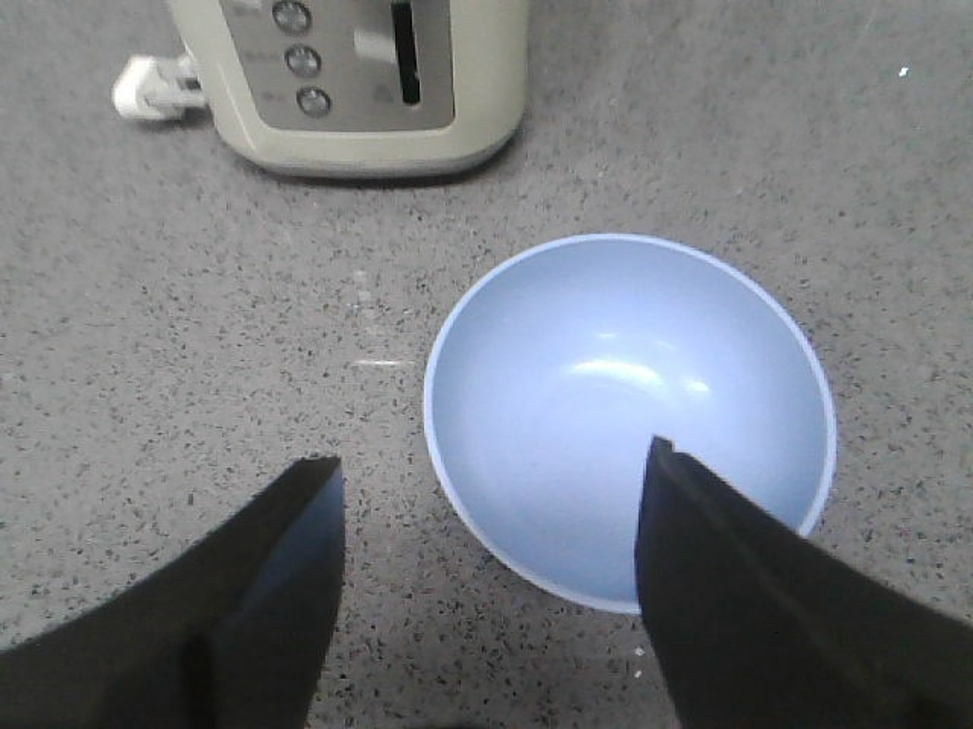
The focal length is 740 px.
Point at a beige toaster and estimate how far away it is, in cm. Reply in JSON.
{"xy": [358, 78], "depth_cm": 30.0}
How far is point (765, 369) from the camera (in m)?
0.273
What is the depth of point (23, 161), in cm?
37.5
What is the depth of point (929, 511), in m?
0.284
